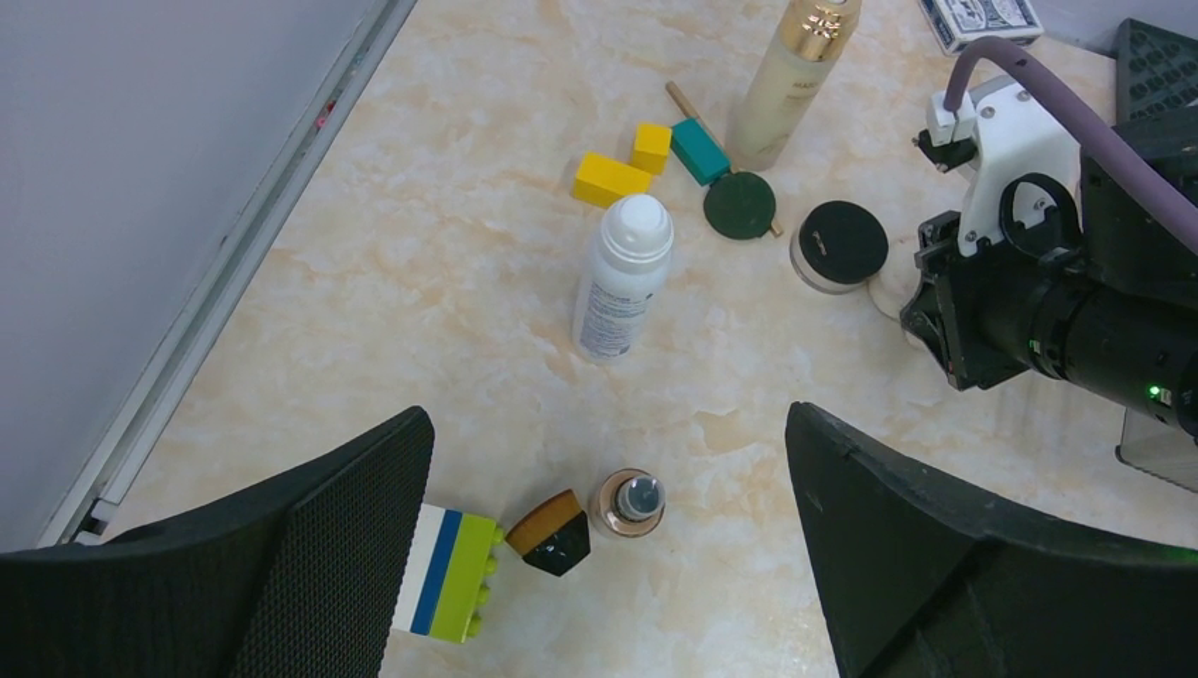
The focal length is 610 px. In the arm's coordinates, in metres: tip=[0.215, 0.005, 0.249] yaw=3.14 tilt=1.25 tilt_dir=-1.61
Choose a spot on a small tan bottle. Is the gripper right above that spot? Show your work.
Small tan bottle: at (787, 74)
Where the gripper would land: (564, 510)
Error right in the picture ≈ 0.127 m
Error up in the picture ≈ 0.255 m
Picture right, in the arm's axes = (cos(yaw), sin(yaw)) = (cos(3.14), sin(3.14)) = (-1.000, 0.002)
Picture up, in the arm's axes = (-sin(yaw), cos(yaw)) = (-0.002, -1.000)
Move = error right * picture right + error up * picture up = 0.127 * (-1.000, 0.002) + 0.255 * (-0.002, -1.000) = (-0.128, -0.255) m
Target = tip + move = (0.215, 0.005) + (-0.128, -0.255) = (0.087, -0.250) m
Length of the move = sqrt((-0.128)^2 + (-0.255)^2) = 0.285 m
Lined up (within 0.02 m)? 0.285 >= 0.02, so no
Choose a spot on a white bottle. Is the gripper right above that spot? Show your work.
White bottle: at (626, 271)
Where the gripper would land: (564, 510)
Error right in the picture ≈ 0.020 m
Error up in the picture ≈ 0.096 m
Picture right, in the arm's axes = (cos(yaw), sin(yaw)) = (cos(3.14), sin(3.14)) = (-1.000, 0.002)
Picture up, in the arm's axes = (-sin(yaw), cos(yaw)) = (-0.002, -1.000)
Move = error right * picture right + error up * picture up = 0.020 * (-1.000, 0.002) + 0.096 * (-0.002, -1.000) = (-0.020, -0.096) m
Target = tip + move = (0.215, 0.005) + (-0.020, -0.096) = (0.195, -0.091) m
Length of the move = sqrt((-0.020)^2 + (-0.096)^2) = 0.098 m
Lined up (within 0.02 m)? 0.098 >= 0.02, so no
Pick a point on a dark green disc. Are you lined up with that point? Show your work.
Dark green disc: at (738, 204)
Where the gripper would land: (564, 510)
Error right in the picture ≈ 0.122 m
Error up in the picture ≈ 0.220 m
Picture right, in the arm's axes = (cos(yaw), sin(yaw)) = (cos(3.14), sin(3.14)) = (-1.000, 0.002)
Picture up, in the arm's axes = (-sin(yaw), cos(yaw)) = (-0.002, -1.000)
Move = error right * picture right + error up * picture up = 0.122 * (-1.000, 0.002) + 0.220 * (-0.002, -1.000) = (-0.122, -0.220) m
Target = tip + move = (0.215, 0.005) + (-0.122, -0.220) = (0.093, -0.215) m
Length of the move = sqrt((-0.122)^2 + (-0.220)^2) = 0.252 m
Lined up (within 0.02 m)? 0.252 >= 0.02, so no
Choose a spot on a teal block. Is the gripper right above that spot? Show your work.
Teal block: at (705, 161)
Where the gripper would land: (564, 510)
Error right in the picture ≈ 0.098 m
Error up in the picture ≈ 0.252 m
Picture right, in the arm's axes = (cos(yaw), sin(yaw)) = (cos(3.14), sin(3.14)) = (-1.000, 0.002)
Picture up, in the arm's axes = (-sin(yaw), cos(yaw)) = (-0.002, -1.000)
Move = error right * picture right + error up * picture up = 0.098 * (-1.000, 0.002) + 0.252 * (-0.002, -1.000) = (-0.099, -0.252) m
Target = tip + move = (0.215, 0.005) + (-0.099, -0.252) = (0.116, -0.247) m
Length of the move = sqrt((-0.099)^2 + (-0.252)^2) = 0.271 m
Lined up (within 0.02 m)? 0.271 >= 0.02, so no
